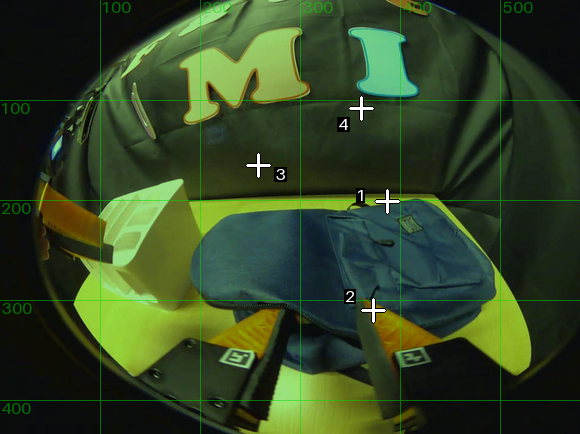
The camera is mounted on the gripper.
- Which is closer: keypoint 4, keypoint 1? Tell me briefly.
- Keypoint 4.
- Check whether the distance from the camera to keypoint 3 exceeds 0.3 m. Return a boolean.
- True
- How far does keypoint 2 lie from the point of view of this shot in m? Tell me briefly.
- Looks like 0.105 m.
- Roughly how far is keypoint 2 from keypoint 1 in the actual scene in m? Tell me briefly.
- Roughly 0.475 m in a straight line.
